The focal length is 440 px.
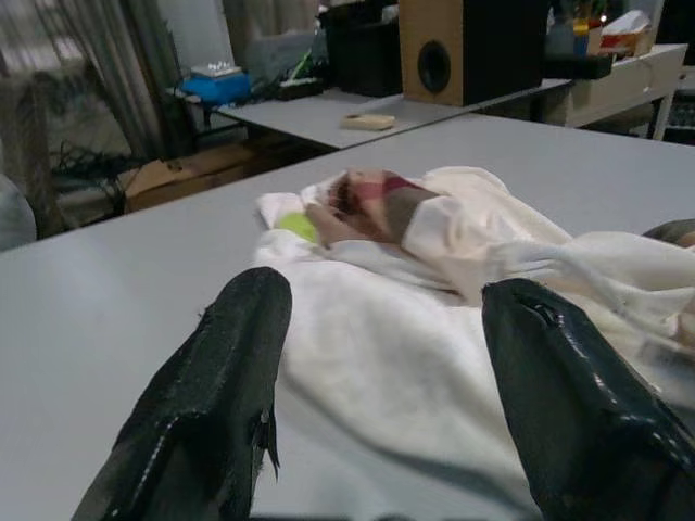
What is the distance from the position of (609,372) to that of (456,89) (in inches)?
39.79

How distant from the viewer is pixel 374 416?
0.239 m

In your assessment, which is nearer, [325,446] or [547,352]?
[547,352]

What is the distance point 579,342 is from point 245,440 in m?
0.055

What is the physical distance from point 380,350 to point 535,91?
1.012m

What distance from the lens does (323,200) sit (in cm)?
40.2

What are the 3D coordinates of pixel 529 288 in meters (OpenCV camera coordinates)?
(0.035, 0.006, 0.086)

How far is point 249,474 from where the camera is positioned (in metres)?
0.073

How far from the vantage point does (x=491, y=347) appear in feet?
0.325

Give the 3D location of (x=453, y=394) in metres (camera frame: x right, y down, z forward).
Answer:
(0.049, 0.065, 0.211)

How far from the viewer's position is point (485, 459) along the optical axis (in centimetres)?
19.7

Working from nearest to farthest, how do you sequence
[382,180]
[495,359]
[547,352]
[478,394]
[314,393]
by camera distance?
[547,352]
[495,359]
[478,394]
[314,393]
[382,180]

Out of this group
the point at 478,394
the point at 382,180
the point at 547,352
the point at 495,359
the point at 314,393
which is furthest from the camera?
the point at 382,180

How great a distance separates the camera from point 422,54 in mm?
1026

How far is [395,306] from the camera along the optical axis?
258mm

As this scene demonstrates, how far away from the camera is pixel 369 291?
278mm

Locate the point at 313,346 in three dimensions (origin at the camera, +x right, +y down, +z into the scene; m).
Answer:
(-0.024, 0.056, 0.282)

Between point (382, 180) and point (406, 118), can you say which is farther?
point (406, 118)

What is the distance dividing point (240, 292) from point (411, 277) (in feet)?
0.748

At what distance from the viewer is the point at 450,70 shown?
38.20 inches

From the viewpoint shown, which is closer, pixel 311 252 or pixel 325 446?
pixel 325 446

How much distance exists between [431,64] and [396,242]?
831 mm

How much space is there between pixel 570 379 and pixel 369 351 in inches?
7.60
